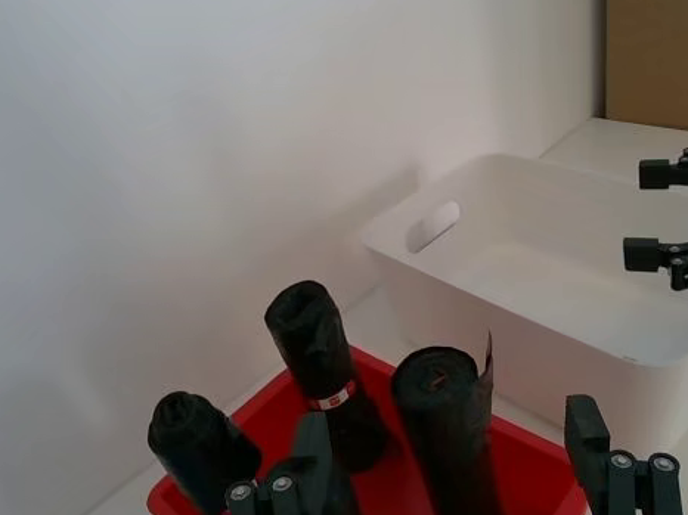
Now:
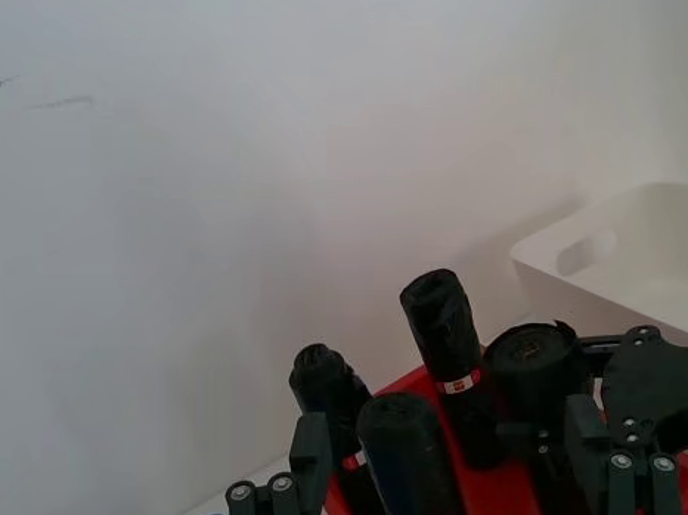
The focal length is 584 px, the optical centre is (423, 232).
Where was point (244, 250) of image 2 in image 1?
[47, 269]
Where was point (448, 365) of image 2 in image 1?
[323, 383]
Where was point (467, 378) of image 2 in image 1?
[342, 392]
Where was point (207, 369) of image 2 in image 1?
[12, 418]
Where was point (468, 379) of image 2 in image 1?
[343, 393]
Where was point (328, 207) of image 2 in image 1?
[152, 205]
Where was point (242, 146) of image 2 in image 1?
[31, 141]
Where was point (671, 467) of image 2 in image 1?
on the gripper
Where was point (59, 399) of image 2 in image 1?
out of view
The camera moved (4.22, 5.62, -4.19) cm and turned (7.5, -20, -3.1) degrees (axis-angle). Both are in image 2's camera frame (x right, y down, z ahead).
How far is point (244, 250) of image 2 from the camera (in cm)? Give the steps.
Match in image 1: (47, 269)
Lens distortion: small
Without the rotation = (47, 269) rotated by (-7.5, 20, 3.1) degrees = (285, 324)
Parallax in y = 324 - 250 = 74 px
Pixels from centre = 324 - 232 = 92 px
Depth = (focal length × move down - pixels from centre × move ahead) / parallax = (584 × 5.62 - 92 × (-4.19)) / 74 = (3282.08 - (-385.48)) / 74 = 3667.56 / 74 = 49.6 cm
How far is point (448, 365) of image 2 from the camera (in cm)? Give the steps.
Match in image 1: (323, 383)
Lens distortion: small
Without the rotation = (323, 383) rotated by (-7.5, 20, 3.1) degrees = (519, 468)
Parallax in y = 468 - 365 = 103 px
Pixels from centre = 468 - 232 = 236 px
Depth = (focal length × move down - pixels from centre × move ahead) / parallax = (584 × 5.62 - 236 × (-4.19)) / 103 = (3282.08 - (-988.84)) / 103 = 4270.92 / 103 = 41.5 cm
